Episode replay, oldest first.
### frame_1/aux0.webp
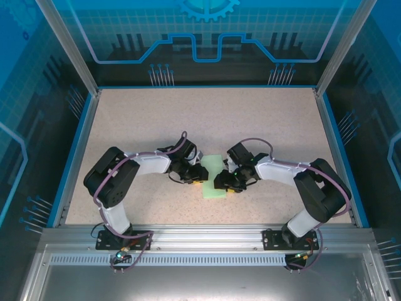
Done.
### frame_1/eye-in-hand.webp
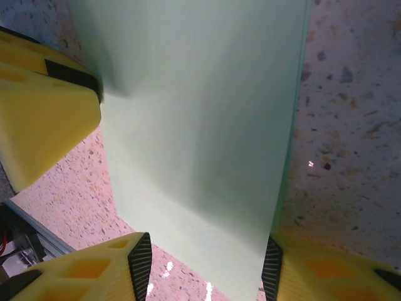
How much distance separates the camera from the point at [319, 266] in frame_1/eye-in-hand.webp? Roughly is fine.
~7cm.
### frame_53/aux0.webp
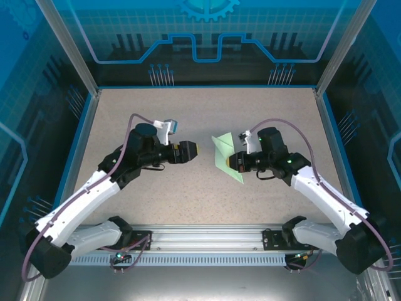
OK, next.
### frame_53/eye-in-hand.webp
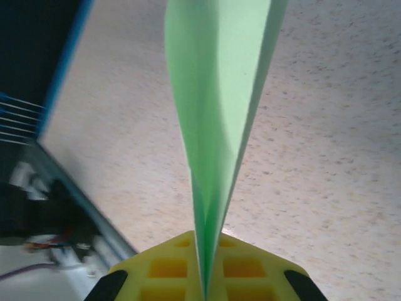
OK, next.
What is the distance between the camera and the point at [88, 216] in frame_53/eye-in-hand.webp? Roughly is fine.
~44cm.
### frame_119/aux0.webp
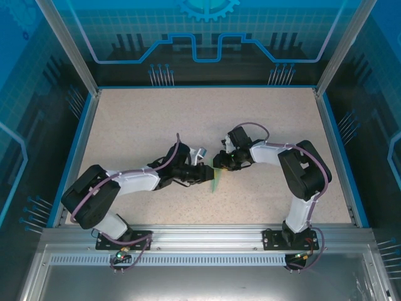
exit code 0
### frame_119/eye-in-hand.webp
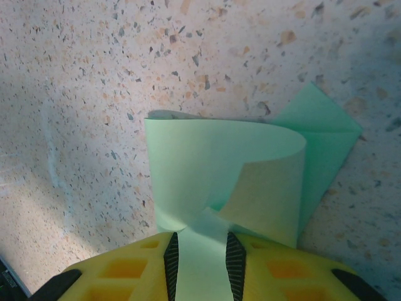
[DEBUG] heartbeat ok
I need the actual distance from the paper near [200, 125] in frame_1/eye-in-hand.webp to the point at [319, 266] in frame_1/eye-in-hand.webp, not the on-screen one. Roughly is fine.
~6cm.
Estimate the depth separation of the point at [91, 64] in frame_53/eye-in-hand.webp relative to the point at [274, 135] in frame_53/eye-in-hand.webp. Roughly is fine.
~26cm.
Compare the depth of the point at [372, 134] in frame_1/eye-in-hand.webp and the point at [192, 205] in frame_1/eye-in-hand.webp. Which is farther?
The point at [192, 205] in frame_1/eye-in-hand.webp.
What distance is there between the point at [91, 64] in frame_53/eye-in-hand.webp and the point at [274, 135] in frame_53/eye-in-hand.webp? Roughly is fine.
~45cm.
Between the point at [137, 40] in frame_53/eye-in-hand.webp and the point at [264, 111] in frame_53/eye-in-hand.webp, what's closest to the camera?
The point at [264, 111] in frame_53/eye-in-hand.webp.
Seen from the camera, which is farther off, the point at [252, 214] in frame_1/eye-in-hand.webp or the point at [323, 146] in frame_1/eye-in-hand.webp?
The point at [252, 214] in frame_1/eye-in-hand.webp.
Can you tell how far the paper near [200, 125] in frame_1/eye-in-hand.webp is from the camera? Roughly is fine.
~9cm.
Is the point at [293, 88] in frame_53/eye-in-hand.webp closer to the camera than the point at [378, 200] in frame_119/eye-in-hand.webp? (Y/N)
N.
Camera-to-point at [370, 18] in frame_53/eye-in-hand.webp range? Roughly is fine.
~23cm.
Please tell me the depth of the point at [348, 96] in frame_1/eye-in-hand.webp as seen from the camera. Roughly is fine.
~6cm.
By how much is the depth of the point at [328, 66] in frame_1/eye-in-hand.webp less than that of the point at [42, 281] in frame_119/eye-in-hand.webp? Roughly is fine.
22cm.
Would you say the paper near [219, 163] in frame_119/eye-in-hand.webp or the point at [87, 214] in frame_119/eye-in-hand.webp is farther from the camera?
The point at [87, 214] in frame_119/eye-in-hand.webp.
